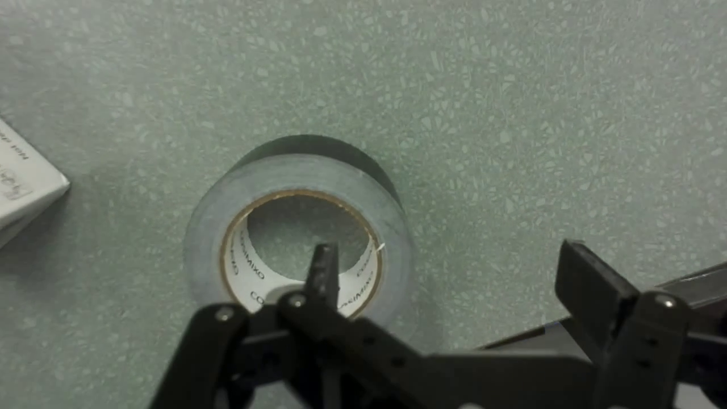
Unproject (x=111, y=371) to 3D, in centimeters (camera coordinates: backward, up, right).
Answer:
(-28.7, -11.4, -17.5)

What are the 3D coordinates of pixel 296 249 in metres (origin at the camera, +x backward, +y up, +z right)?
(-0.259, -0.027, -0.043)

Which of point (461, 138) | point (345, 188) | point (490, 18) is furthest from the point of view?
point (461, 138)

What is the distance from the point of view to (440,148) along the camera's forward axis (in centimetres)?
24.1

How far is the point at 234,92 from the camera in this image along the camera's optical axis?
22.6 cm

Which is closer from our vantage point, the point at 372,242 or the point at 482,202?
the point at 372,242

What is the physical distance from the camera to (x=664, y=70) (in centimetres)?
23.2

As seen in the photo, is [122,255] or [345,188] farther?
[122,255]

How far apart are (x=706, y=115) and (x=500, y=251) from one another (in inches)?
5.53

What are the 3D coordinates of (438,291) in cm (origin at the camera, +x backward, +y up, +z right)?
(-27.5, -5.6, 4.8)

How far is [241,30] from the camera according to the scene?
21.6 centimetres

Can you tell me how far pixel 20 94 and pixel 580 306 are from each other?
11.30 inches

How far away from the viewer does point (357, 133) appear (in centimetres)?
23.6

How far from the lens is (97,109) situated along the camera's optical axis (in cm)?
22.8

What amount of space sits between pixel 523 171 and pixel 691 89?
0.102 meters

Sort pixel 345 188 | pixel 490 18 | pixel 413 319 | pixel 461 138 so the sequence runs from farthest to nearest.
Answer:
pixel 413 319, pixel 461 138, pixel 490 18, pixel 345 188

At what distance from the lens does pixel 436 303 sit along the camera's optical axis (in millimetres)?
278

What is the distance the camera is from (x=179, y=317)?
0.274 metres

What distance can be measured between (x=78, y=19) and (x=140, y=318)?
0.180m

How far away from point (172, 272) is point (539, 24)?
259mm

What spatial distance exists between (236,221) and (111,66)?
0.367 ft

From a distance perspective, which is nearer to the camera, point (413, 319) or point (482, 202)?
point (482, 202)

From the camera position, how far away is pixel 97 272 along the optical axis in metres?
0.261
